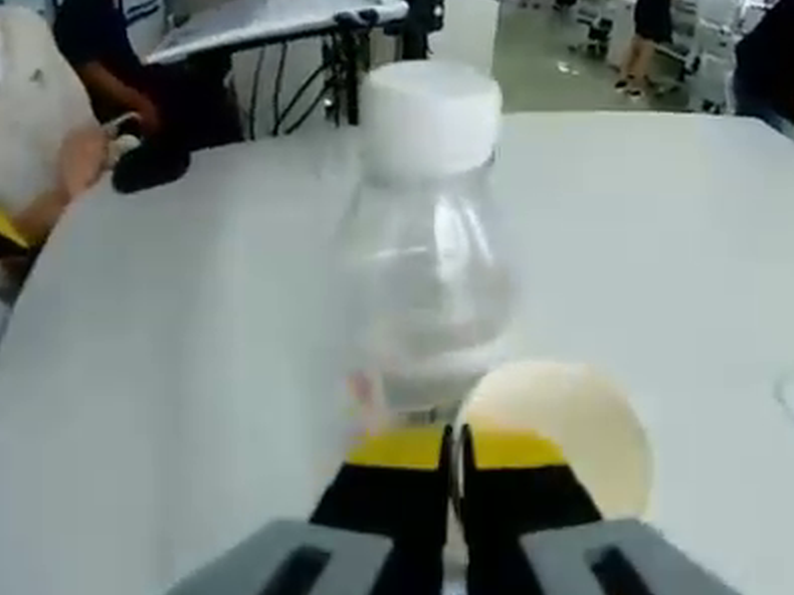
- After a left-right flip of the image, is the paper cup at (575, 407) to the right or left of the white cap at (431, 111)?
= left
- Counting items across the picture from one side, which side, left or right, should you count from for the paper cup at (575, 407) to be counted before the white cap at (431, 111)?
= right
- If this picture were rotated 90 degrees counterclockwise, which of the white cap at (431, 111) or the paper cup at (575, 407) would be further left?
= the white cap
